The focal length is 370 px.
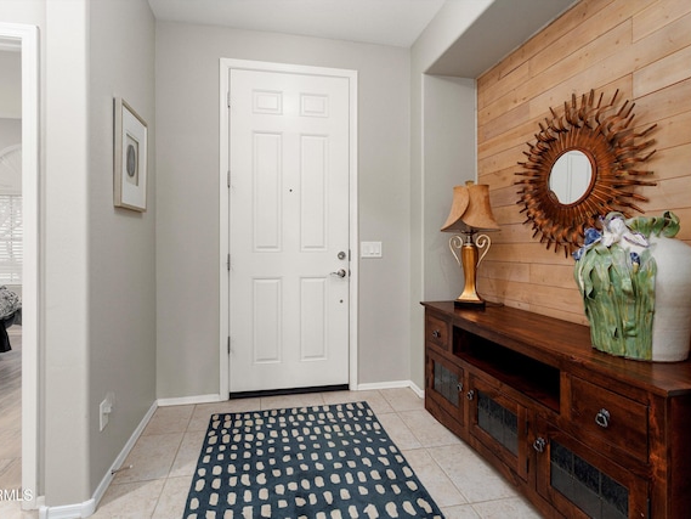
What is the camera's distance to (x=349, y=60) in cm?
281

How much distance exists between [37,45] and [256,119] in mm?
1373

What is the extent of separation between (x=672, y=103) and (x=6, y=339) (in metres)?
5.14

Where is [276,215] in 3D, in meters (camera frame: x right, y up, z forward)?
(-0.51, 0.32, 2.71)

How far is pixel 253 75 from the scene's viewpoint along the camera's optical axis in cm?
266

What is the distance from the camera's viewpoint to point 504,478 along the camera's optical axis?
1766mm

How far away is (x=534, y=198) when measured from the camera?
7.11ft

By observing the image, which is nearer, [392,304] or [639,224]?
[639,224]

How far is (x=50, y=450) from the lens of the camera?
4.81 feet

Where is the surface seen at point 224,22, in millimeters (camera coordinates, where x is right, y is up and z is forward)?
(-840, 1631, 2548)

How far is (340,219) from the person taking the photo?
9.20ft

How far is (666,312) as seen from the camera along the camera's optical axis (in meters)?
1.20

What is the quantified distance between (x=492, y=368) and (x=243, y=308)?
1.68 meters

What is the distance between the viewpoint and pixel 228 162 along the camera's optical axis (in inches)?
103

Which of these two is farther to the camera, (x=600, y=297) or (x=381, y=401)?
(x=381, y=401)

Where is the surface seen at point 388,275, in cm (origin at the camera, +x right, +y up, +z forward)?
(32, -12, 290)

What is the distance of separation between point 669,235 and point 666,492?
0.76 metres

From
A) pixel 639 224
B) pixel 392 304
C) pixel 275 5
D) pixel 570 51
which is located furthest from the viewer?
pixel 392 304

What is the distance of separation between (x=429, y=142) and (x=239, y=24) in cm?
156

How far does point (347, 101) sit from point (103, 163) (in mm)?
1765

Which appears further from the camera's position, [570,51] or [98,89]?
[570,51]

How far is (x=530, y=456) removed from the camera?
1.57m

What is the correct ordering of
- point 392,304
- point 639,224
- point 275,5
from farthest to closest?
point 392,304
point 275,5
point 639,224
